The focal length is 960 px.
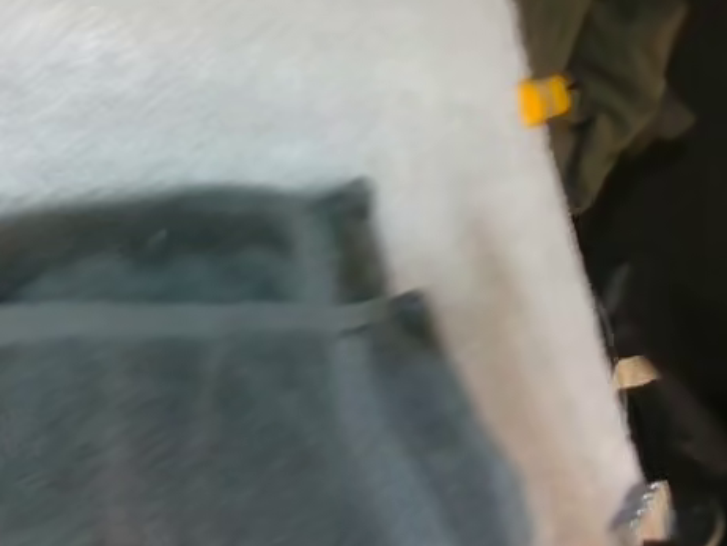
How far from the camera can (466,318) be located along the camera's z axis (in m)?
0.442

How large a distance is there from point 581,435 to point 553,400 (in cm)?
4.2

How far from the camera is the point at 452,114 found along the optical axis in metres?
0.479

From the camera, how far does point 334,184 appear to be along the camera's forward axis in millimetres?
360

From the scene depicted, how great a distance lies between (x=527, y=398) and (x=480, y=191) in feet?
0.355

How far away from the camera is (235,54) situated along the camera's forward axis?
32.0 centimetres

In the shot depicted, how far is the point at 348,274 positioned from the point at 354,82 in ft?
0.290

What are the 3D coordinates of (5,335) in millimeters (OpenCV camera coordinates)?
(-69, 12, 187)

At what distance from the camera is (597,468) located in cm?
55.7

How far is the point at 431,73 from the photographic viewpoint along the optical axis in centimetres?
46.6

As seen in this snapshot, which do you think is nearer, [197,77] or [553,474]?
[197,77]

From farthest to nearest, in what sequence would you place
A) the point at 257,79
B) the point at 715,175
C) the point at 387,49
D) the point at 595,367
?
the point at 715,175 → the point at 595,367 → the point at 387,49 → the point at 257,79

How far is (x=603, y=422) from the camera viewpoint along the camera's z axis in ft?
1.918

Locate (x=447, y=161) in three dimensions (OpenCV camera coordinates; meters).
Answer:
(0.041, -0.054, 0.462)

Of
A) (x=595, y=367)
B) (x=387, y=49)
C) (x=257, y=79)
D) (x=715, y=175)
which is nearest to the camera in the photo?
(x=257, y=79)

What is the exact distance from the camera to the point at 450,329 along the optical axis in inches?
16.66

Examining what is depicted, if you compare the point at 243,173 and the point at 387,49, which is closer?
the point at 243,173

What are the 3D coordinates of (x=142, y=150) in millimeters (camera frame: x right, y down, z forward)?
(-63, -35, 271)

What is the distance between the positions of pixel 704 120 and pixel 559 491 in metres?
0.520

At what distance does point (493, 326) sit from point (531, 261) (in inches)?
3.18

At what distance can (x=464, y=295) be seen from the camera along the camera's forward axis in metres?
0.446

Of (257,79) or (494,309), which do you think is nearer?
(257,79)

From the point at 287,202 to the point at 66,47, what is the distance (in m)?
0.095
